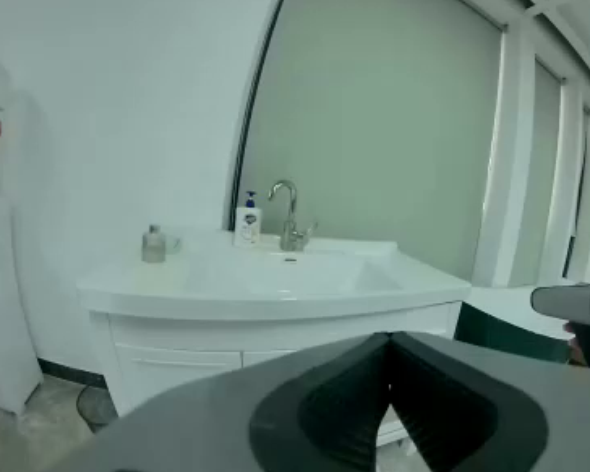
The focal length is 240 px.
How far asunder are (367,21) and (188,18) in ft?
2.909

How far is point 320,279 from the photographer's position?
3.115 ft

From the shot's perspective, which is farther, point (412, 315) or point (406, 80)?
point (406, 80)

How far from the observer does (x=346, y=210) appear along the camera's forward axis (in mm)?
1201

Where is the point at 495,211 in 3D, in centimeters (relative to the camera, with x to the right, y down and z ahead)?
(131.5, -14.8, 126.0)

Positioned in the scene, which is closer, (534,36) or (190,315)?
(190,315)

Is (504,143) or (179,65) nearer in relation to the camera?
(179,65)

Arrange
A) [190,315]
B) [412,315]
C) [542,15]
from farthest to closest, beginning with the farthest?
[542,15] > [412,315] > [190,315]

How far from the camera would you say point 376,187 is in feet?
3.926

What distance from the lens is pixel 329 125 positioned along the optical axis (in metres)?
1.112

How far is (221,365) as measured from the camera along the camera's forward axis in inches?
22.43

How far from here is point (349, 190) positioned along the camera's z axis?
118.5 cm

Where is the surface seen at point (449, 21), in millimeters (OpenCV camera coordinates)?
(894, -1432, 1035)

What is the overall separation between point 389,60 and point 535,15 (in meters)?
1.503

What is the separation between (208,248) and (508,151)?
5.962 feet

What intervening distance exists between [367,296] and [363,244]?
52.1cm

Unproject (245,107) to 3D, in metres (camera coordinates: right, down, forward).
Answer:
(-0.232, -0.527, 0.996)

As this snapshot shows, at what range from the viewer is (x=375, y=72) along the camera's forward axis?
1076 mm

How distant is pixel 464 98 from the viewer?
3.781ft

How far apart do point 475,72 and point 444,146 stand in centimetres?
65.7

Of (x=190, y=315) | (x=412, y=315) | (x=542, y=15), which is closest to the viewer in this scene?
(x=190, y=315)

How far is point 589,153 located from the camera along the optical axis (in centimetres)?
128.6

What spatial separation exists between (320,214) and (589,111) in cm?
328.2
